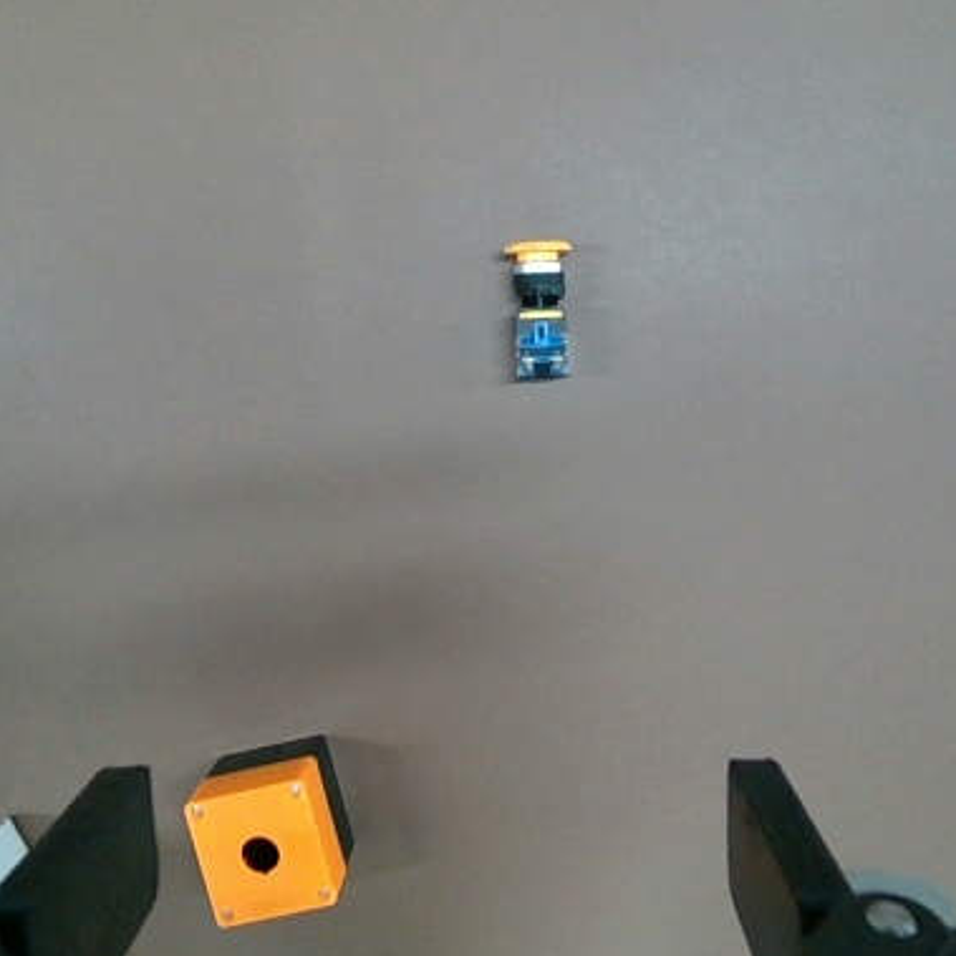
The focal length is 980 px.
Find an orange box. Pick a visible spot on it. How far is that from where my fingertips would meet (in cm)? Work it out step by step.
Where the fingertips would meet: at (440, 780), depth ≈ 16.4 cm
Orange box: at (268, 831), depth ≈ 55.5 cm
Forward = object depth − fingertip depth = 55.5 − 16.4 = 39.1 cm
Right of the fingertips ≈ -12.4 cm
Down from the fingertips ≈ 17.2 cm
Straight-line distance = √(forward² + right² + down²) = √(39.1² + (-12.4)² + 17.2²) = 44.5 cm
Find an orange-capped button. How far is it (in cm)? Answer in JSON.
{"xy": [536, 311], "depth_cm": 54.9}
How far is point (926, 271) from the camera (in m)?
0.572
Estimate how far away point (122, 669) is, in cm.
61.0
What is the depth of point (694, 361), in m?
0.581
